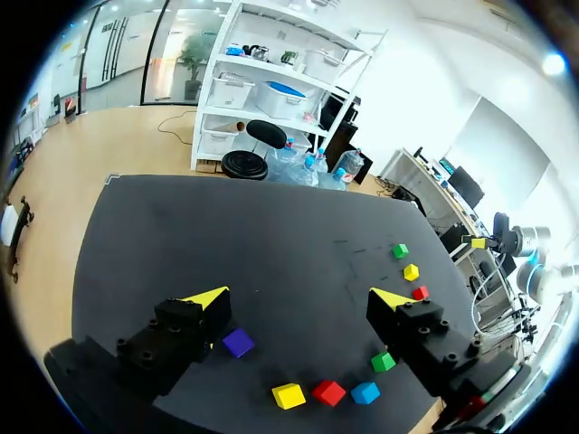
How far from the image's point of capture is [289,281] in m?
0.311

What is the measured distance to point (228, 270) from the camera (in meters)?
0.277

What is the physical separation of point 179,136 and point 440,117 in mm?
3640

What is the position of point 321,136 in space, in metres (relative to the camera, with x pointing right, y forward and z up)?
(0.225, 1.721, 0.830)

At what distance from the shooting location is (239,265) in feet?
0.959

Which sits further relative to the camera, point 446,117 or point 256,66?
point 446,117

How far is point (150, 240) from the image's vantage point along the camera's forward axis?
243mm

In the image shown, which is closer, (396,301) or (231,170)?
(396,301)

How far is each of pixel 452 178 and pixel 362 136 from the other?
5.049ft

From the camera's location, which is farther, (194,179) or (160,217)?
(194,179)

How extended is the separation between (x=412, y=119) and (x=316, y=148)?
5.557 ft

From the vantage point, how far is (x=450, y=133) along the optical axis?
7.372ft

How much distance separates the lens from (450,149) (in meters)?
2.401

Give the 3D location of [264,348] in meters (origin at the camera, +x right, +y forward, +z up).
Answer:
(-0.047, 0.220, -0.178)

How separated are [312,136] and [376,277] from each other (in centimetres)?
171.8

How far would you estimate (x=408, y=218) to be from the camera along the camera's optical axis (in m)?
0.690

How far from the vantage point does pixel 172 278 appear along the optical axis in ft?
0.744

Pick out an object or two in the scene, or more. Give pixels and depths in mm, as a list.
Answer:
- purple cube (238, 343): 188 mm
